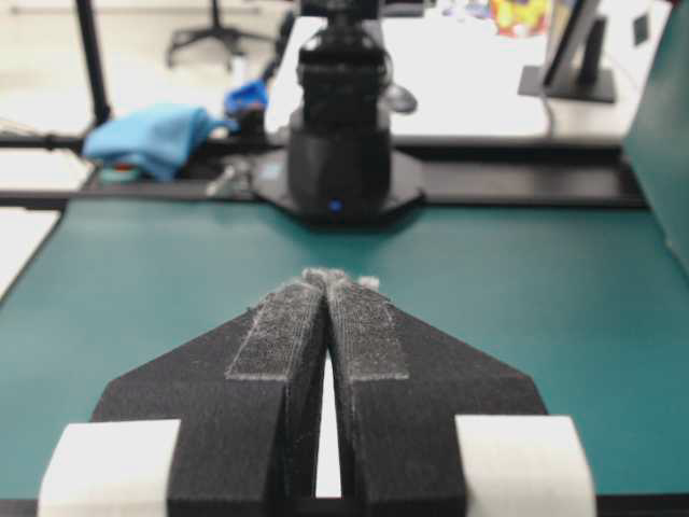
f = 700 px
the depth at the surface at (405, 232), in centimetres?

77.6

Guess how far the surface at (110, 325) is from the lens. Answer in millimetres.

616

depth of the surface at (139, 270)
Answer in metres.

0.691

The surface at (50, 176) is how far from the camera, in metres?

0.906

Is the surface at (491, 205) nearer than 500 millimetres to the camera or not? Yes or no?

no

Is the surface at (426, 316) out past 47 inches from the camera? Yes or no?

no

